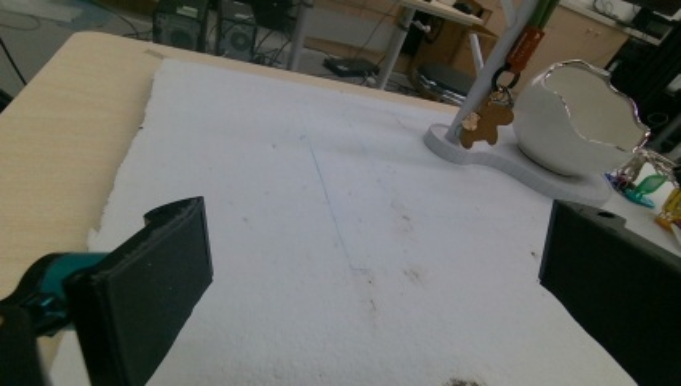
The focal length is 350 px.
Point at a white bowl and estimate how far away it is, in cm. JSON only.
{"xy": [580, 105], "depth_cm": 42.7}
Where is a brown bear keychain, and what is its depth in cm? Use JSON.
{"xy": [492, 116], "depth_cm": 34.0}
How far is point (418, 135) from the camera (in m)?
0.394
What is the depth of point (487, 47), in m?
2.114
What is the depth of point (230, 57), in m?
1.552
